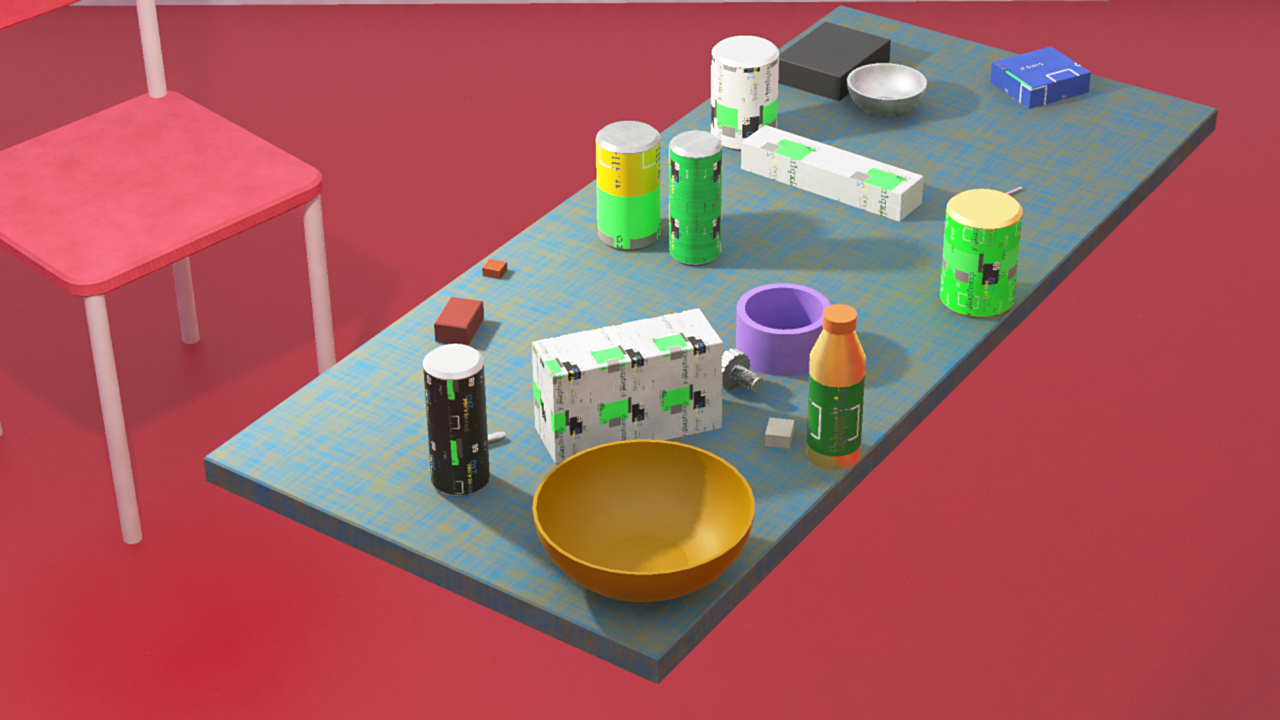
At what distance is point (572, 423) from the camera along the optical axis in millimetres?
2133

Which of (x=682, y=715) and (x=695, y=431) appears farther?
(x=682, y=715)

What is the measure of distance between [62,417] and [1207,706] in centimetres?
182.2

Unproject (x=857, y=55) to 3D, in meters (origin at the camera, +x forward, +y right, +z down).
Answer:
(2.766, 0.255, -0.357)

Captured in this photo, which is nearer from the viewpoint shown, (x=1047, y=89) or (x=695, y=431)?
(x=695, y=431)

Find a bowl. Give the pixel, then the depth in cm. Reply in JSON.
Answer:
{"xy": [886, 89], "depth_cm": 274.2}

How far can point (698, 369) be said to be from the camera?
2150 mm

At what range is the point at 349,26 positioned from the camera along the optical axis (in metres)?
4.938

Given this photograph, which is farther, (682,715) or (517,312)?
(682,715)

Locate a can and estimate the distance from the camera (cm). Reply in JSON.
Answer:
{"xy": [456, 419], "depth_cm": 206.0}

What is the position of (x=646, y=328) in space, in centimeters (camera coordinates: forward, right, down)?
(216.2, 0.6, -2.9)

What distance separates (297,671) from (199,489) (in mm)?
464

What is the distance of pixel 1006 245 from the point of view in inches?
90.77

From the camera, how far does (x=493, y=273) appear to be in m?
2.416

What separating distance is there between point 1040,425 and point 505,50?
1.617 meters

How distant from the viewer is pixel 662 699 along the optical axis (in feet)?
10.493

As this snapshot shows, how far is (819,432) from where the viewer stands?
2125mm

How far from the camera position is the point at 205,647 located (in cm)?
329.4

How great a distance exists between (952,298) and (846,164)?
26.0 cm
